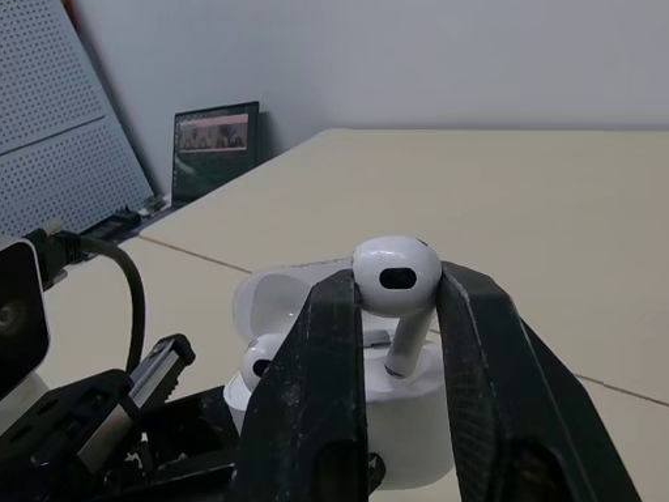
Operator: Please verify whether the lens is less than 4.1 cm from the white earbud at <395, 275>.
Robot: no
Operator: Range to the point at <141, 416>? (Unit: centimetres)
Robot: 14.5 cm
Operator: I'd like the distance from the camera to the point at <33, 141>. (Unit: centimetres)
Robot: 123.2 cm
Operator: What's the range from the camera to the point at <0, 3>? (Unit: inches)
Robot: 44.5 in
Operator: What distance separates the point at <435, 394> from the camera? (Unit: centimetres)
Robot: 10.4 cm
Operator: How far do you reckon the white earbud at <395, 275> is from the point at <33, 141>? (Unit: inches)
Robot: 54.3 in
